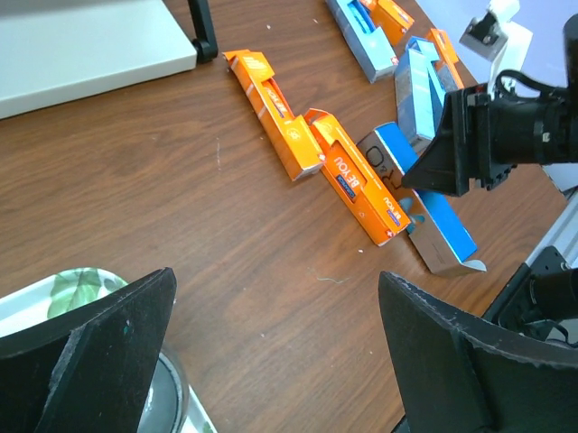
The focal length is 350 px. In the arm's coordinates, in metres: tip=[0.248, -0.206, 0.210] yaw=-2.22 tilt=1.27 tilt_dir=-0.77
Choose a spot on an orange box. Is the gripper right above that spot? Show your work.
Orange box: at (300, 152)
Going straight down, the gripper lands at: (205, 327)
Error right in the image ≈ 0.079 m
Error up in the image ≈ 0.183 m
Image right, in the arm's axes = (cos(yaw), sin(yaw)) = (cos(-2.22), sin(-2.22)) = (-0.605, -0.797)
Image up, in the arm's axes = (-sin(yaw), cos(yaw)) = (0.797, -0.605)
Move = error right * image right + error up * image up = 0.079 * (-0.605, -0.797) + 0.183 * (0.797, -0.605) = (0.098, -0.174) m
Target = tip + move = (0.248, -0.206) + (0.098, -0.174) = (0.346, -0.380) m
Distance to move = sqrt(0.098^2 + (-0.174)^2) = 0.200 m
Lined up (within 0.02 m)? 0.200 >= 0.02, so no
